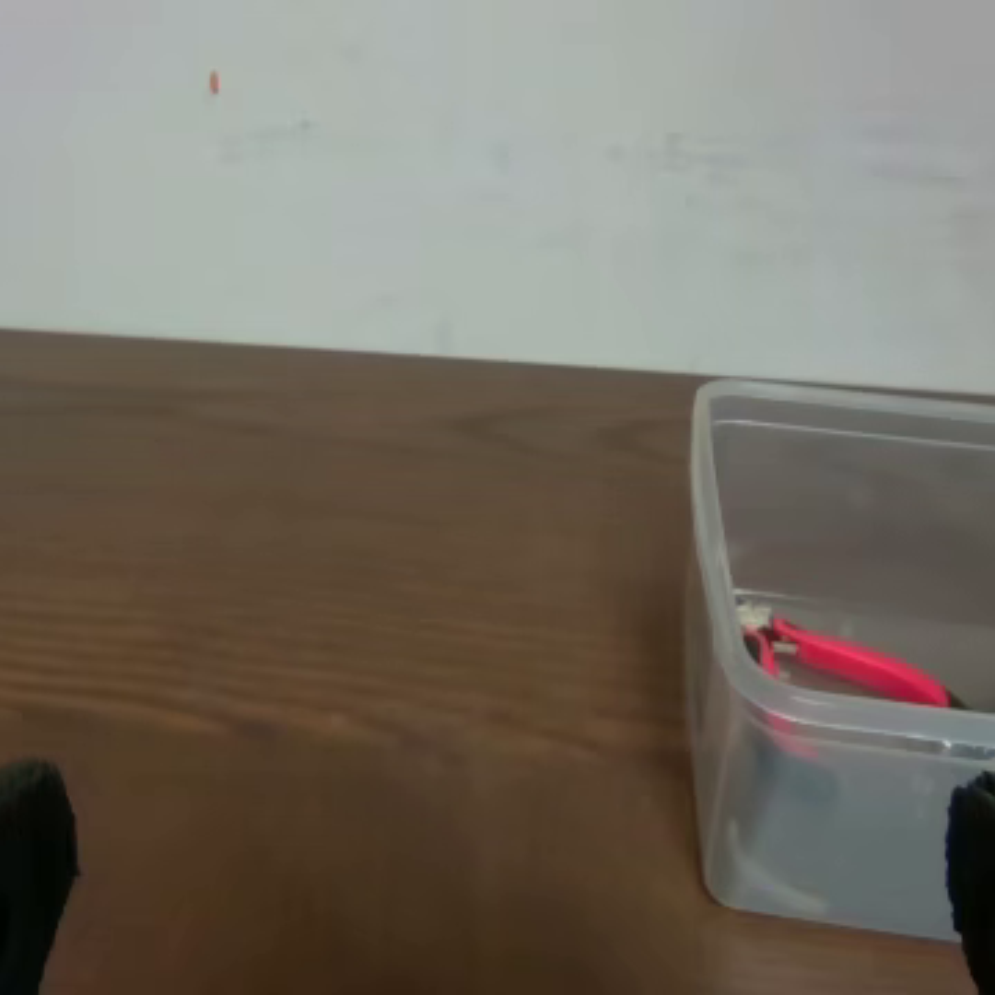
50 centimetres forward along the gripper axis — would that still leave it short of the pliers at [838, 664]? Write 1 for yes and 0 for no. 0
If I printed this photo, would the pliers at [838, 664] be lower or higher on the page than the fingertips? higher
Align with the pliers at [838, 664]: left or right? right
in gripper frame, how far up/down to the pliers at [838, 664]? 14.3 centimetres down
